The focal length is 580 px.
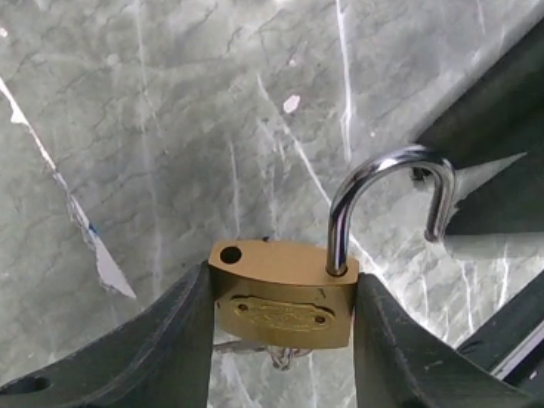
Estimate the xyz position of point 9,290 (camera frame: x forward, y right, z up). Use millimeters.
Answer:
(179, -79, -26)

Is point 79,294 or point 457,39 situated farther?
point 457,39

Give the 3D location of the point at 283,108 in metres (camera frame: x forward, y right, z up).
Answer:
(0.217, 0.004, 0.035)

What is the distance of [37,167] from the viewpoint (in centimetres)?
18.2

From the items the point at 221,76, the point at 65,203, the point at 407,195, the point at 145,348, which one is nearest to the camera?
the point at 145,348

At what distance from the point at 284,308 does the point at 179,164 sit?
7.8cm

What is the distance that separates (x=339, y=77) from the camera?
0.744 ft

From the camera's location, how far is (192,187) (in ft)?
0.666

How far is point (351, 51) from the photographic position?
22.9cm

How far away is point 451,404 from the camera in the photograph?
0.067 m

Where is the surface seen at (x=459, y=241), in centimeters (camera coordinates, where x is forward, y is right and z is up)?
(11.5, 3.8, -0.8)

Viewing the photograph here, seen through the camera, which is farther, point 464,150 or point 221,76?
point 221,76

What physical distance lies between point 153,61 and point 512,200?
0.131 m

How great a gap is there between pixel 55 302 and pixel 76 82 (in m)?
0.069

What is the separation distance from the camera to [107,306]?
7.56 inches

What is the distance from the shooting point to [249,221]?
0.212 meters

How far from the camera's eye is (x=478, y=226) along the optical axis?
11.0 centimetres

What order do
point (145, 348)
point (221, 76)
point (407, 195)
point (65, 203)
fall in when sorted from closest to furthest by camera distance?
point (145, 348) → point (65, 203) → point (221, 76) → point (407, 195)

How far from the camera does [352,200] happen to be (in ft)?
0.457

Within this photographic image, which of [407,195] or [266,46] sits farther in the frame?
[407,195]

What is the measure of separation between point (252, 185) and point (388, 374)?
0.445 ft

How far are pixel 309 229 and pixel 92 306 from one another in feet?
0.273

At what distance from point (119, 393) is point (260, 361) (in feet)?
0.487
